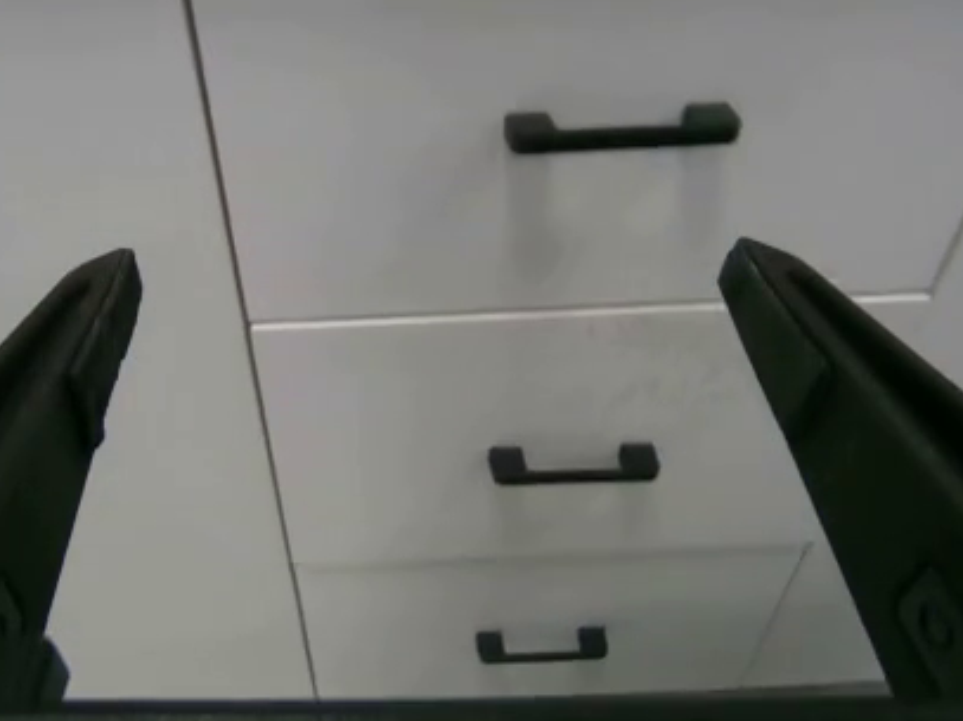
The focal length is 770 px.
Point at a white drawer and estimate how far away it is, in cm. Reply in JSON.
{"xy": [680, 606], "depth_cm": 57.4}
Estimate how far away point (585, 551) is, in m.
0.531
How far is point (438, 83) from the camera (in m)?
0.321
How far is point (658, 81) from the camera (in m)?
0.323
